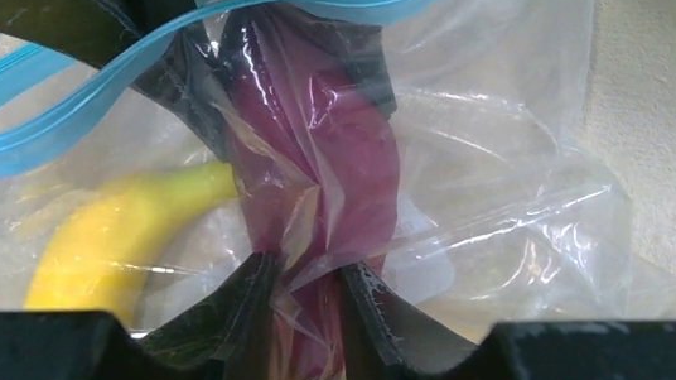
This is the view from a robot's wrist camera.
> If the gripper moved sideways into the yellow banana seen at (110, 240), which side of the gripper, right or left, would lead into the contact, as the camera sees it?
left
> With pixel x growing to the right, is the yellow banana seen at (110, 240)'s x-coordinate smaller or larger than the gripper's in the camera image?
smaller
